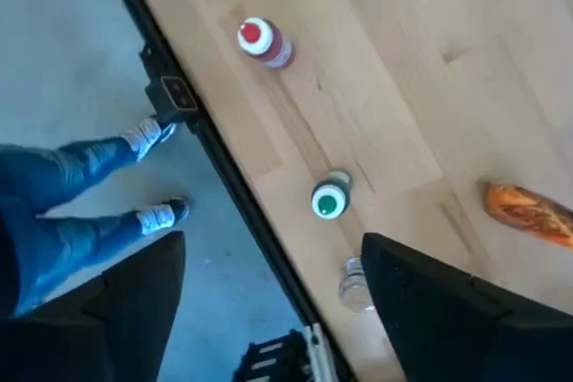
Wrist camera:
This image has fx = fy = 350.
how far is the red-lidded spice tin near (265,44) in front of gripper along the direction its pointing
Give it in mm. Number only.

218

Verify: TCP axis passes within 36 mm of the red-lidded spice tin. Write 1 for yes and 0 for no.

0

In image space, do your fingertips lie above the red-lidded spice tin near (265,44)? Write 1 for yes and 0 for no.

0

